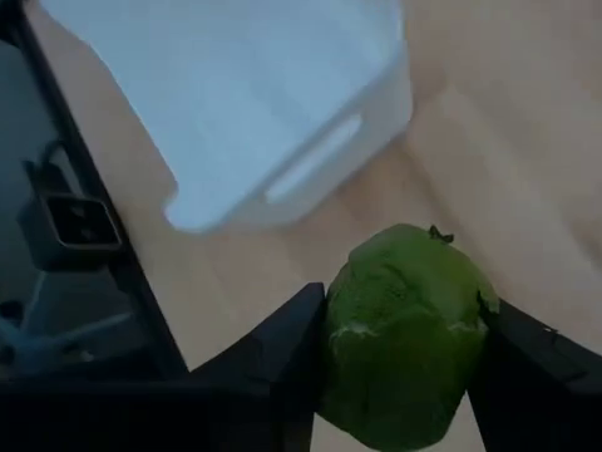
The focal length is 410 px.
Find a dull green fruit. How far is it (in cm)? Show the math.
Pixel: (404, 325)
Opposite edges: (328, 310), (475, 364)
Size in pixels = sqrt((475 - 328)^2 + (364 - 310)^2) = 157 px
Real size ≈ 3.2 cm
Depth = focal length * real size / size in pixels = 410 * 3.2 / 157 = 8.4 cm
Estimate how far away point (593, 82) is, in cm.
20.7
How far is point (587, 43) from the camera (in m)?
0.210
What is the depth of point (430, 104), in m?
0.233
